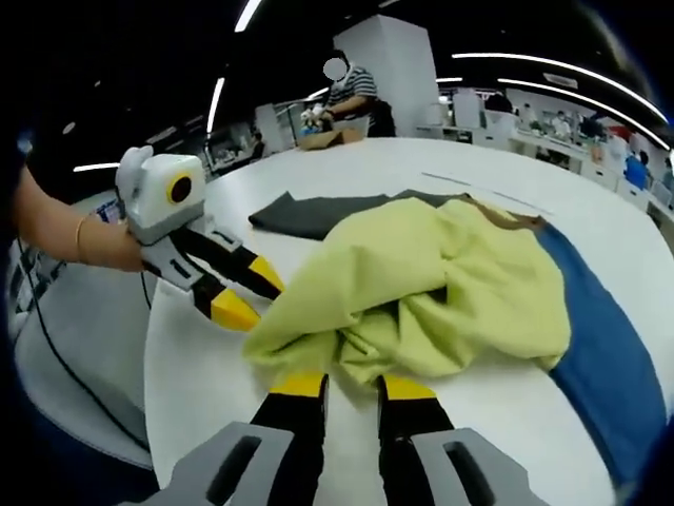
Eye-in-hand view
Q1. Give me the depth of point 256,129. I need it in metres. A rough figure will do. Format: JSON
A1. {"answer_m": 4.25}

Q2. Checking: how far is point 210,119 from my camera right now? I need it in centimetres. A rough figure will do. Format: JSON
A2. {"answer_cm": 360}

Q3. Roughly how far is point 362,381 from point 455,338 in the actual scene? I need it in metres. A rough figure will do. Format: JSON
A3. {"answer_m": 0.06}

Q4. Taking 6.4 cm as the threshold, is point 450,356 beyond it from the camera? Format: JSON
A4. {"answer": true}

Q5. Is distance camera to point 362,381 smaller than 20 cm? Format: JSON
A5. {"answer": true}

